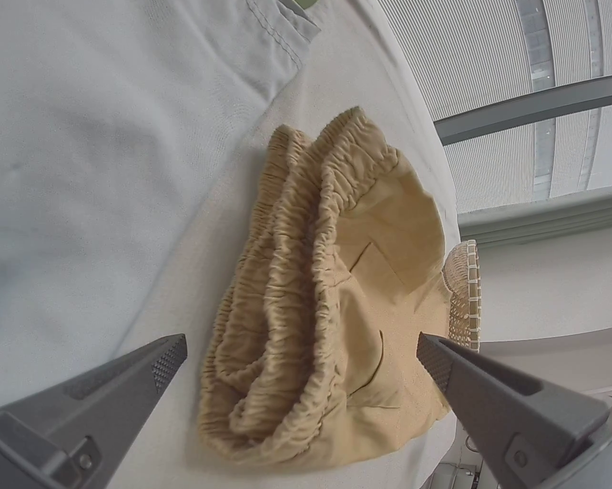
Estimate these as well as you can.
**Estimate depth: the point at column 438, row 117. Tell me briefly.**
I'd say 121.8 centimeters.

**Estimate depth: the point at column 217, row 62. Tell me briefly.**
I'd say 9.7 centimeters.

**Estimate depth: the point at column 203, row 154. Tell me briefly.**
I'd say 9.8 centimeters.

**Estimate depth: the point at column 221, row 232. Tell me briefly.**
I'd say 11.1 centimeters.

